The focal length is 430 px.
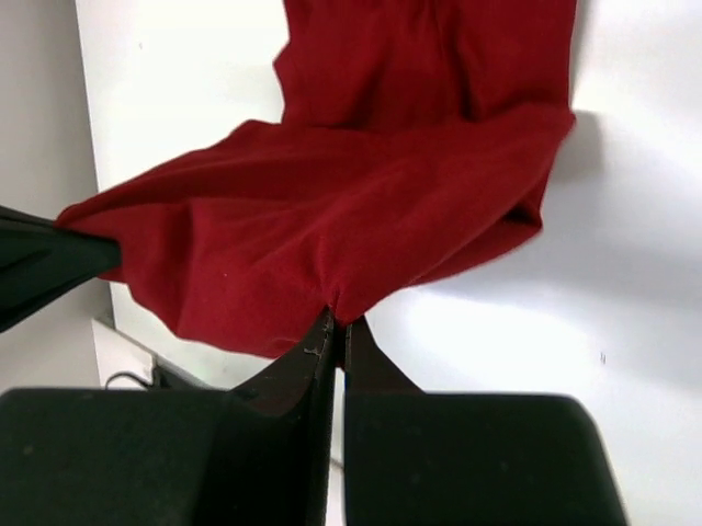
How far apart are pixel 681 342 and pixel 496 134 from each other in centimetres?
15.9

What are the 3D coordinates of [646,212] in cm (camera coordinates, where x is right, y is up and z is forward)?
(16.1, 2.7, 24.0)

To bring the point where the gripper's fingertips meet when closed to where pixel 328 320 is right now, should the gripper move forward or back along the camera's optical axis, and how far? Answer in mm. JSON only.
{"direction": "back", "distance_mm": 21}

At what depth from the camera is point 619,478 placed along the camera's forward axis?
0.912 ft

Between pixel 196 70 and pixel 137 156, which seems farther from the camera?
pixel 137 156

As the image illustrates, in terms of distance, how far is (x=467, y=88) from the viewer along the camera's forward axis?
0.274 meters

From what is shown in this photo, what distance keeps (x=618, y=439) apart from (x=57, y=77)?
0.791 meters

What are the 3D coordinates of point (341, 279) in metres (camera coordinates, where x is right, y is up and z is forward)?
(-0.006, -0.006, 0.135)

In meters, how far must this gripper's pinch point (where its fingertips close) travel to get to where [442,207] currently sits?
0.066

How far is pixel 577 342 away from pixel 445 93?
0.182 meters

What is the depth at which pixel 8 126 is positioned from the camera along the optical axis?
0.584 meters

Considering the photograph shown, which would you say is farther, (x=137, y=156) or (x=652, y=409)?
(x=137, y=156)

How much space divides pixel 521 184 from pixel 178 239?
17.2 cm

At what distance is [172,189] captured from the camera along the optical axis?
234mm

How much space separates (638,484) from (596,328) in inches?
4.14

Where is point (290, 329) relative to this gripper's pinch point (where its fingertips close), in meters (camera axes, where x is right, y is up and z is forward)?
(-0.020, -0.007, 0.010)

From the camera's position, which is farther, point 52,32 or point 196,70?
point 52,32

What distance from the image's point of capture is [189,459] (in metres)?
0.031

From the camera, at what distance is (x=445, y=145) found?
0.852ft

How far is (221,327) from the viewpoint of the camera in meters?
0.176

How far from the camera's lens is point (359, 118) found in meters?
0.323

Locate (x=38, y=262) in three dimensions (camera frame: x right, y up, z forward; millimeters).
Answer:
(-164, -1, 217)

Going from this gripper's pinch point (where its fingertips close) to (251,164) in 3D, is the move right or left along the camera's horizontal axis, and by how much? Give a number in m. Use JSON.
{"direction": "left", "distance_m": 0.058}

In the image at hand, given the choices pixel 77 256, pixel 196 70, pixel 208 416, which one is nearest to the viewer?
pixel 208 416

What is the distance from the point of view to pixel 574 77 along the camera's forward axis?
0.813 feet

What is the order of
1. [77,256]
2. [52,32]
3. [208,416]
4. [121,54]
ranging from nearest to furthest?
[208,416] → [77,256] → [121,54] → [52,32]

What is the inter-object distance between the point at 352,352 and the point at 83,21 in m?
0.682
